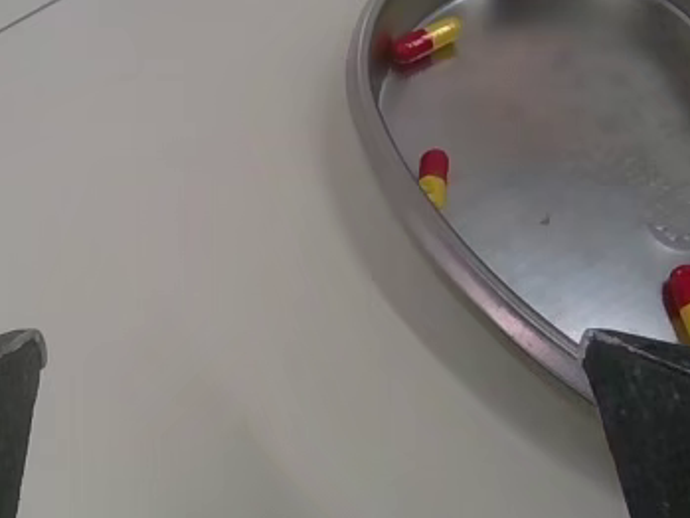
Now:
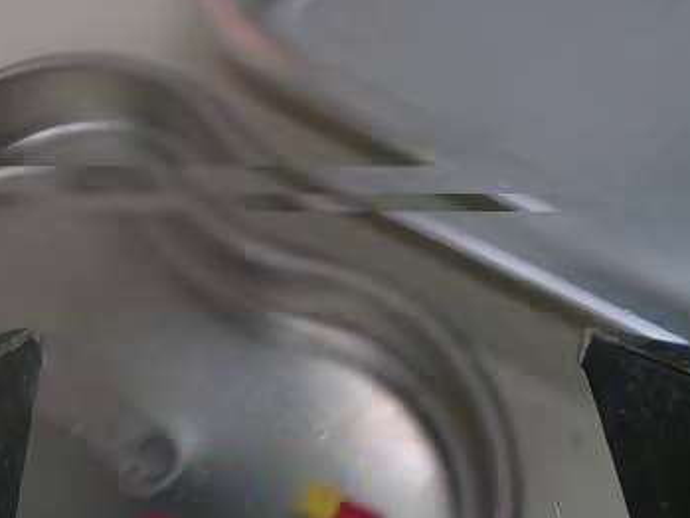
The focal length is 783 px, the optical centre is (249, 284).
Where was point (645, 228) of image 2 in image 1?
out of view
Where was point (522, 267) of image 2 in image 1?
out of view
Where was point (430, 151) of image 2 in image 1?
out of view
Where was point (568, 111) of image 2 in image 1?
out of view
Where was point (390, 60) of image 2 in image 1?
out of view
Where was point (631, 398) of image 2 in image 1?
on the gripper
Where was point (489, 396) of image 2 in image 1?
out of view
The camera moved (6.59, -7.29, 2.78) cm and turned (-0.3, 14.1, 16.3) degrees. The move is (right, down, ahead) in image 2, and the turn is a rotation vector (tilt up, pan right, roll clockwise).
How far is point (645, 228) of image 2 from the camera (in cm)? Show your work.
Same point in image 1: out of view, so can't triangulate
Depth ≈ 19.9 cm
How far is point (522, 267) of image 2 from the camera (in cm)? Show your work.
Same point in image 1: out of view, so can't triangulate
Depth ≈ 17.1 cm
